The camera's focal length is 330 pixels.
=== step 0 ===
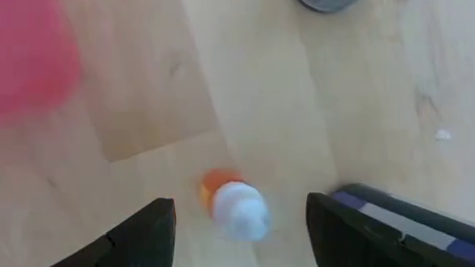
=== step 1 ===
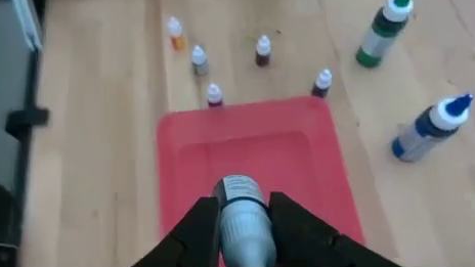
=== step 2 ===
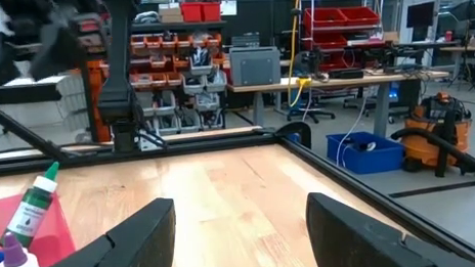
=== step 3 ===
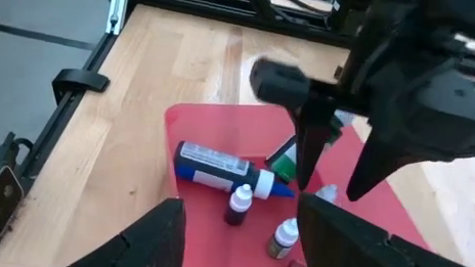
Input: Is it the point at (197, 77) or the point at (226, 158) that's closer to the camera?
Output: point at (226, 158)
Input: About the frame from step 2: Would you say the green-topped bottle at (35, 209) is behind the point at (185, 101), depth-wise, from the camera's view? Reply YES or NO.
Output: NO.
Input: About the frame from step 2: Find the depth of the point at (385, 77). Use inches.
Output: 101.6
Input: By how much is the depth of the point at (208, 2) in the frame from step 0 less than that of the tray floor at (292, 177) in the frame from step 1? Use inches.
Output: 10.1
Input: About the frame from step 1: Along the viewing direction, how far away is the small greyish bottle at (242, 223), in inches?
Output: 3.4
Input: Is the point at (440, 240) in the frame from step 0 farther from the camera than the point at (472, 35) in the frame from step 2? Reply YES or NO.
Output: NO.
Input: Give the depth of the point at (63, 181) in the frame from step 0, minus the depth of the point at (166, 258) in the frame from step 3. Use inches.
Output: 2.0
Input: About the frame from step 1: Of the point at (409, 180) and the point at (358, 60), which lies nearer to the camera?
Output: point at (409, 180)
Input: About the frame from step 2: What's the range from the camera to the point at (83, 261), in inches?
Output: 2.3
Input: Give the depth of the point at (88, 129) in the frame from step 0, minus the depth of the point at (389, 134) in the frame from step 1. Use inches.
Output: -11.4
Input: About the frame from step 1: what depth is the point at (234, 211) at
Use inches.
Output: 3.6
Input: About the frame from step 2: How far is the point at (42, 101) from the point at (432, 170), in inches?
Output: 121.4
